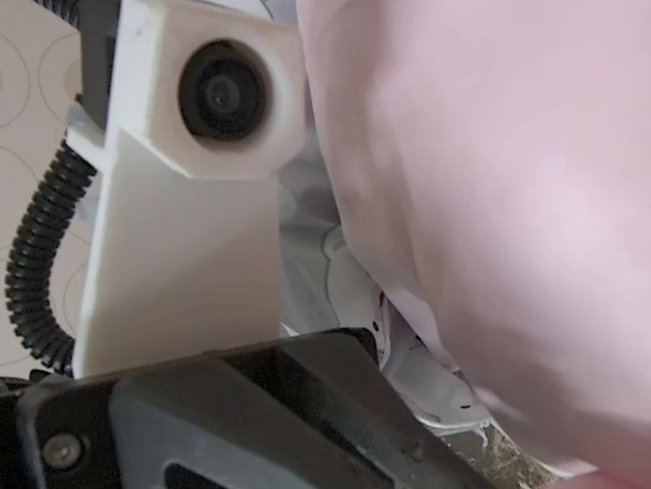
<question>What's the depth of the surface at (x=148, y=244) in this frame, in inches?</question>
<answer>6.0 in</answer>
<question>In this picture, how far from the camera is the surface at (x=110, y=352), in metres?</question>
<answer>0.153 m</answer>
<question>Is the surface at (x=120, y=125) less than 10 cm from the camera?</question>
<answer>no</answer>
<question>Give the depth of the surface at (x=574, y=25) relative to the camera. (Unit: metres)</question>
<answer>0.088 m</answer>
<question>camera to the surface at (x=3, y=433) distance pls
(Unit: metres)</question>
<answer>0.143 m</answer>
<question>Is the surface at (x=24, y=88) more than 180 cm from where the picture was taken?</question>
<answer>no</answer>
